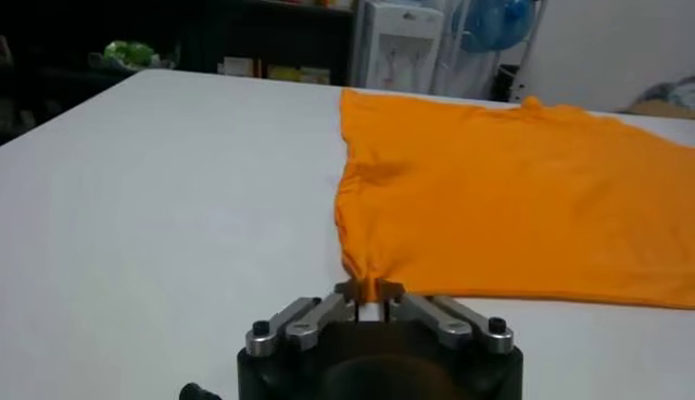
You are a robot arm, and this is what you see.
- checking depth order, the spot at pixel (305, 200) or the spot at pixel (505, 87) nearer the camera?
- The spot at pixel (305, 200).
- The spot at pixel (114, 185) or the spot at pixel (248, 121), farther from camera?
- The spot at pixel (248, 121).
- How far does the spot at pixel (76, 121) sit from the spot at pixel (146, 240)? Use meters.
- About 0.246 m.
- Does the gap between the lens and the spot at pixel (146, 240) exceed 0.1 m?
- Yes.
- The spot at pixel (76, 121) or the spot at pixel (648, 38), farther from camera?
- The spot at pixel (648, 38).
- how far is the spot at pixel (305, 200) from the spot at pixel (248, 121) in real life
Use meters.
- About 0.191 m.
